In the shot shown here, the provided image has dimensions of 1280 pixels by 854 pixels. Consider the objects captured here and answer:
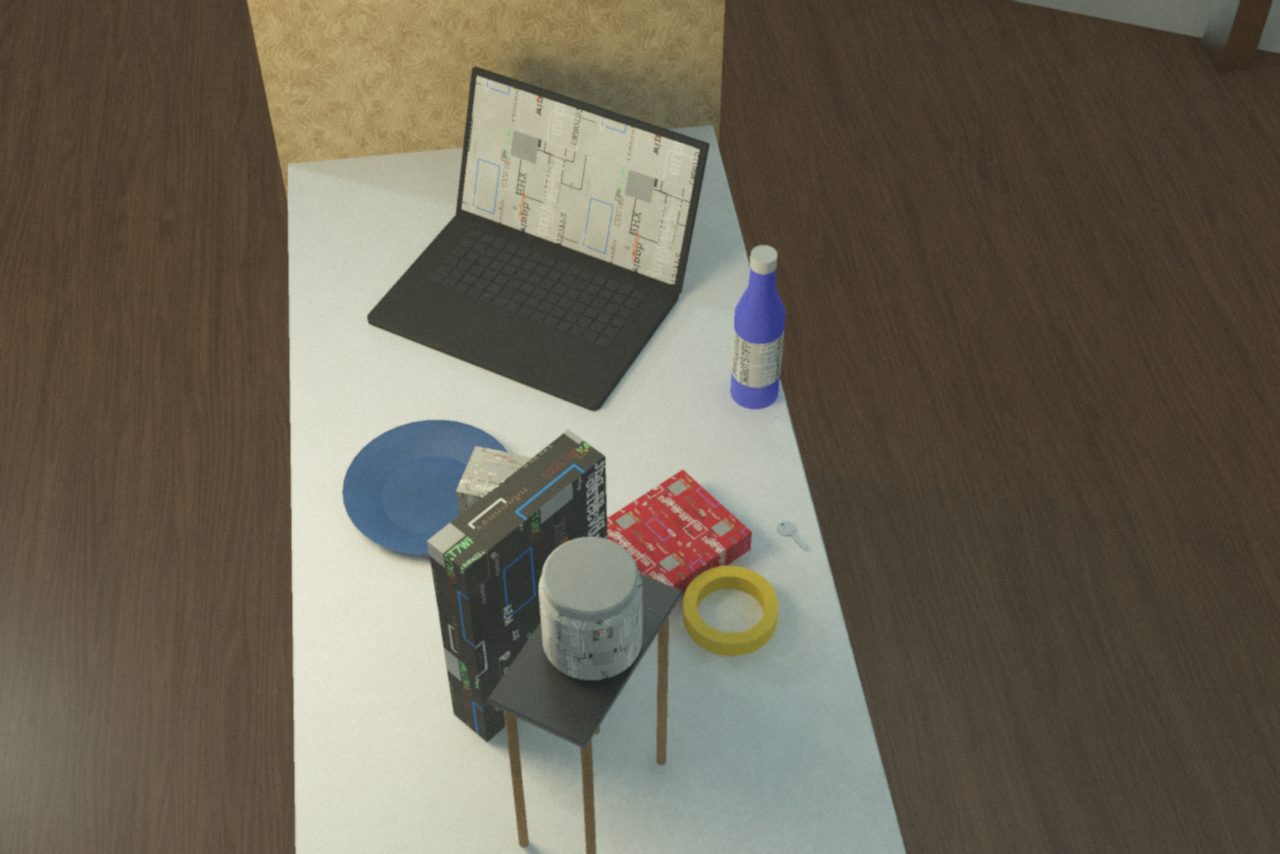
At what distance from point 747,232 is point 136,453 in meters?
1.250

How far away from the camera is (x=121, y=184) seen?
140.60 inches

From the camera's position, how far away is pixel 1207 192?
139.79 inches

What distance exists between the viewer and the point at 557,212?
7.493 ft

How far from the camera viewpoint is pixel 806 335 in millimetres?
3283

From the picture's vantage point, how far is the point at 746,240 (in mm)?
3457

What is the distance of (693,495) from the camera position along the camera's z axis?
200.3 centimetres

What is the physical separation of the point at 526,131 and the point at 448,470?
480 millimetres

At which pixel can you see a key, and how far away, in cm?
[790, 532], 200.5 cm

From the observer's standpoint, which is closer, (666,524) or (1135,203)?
(666,524)

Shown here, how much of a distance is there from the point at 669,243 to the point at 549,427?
0.299 meters

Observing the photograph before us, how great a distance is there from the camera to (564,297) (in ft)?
7.377

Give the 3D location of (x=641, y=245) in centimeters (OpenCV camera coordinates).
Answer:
(0.2, -23.4, 224.8)

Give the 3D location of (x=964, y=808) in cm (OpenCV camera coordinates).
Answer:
(48.9, 57.5, 262.4)

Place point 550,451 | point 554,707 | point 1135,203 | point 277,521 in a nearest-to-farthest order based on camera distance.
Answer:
point 554,707 → point 550,451 → point 277,521 → point 1135,203

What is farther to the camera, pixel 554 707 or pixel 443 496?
pixel 443 496

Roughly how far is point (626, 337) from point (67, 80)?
211.8 cm

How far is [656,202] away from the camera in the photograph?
221.2cm

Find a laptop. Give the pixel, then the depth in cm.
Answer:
(553, 242), 230.6 cm
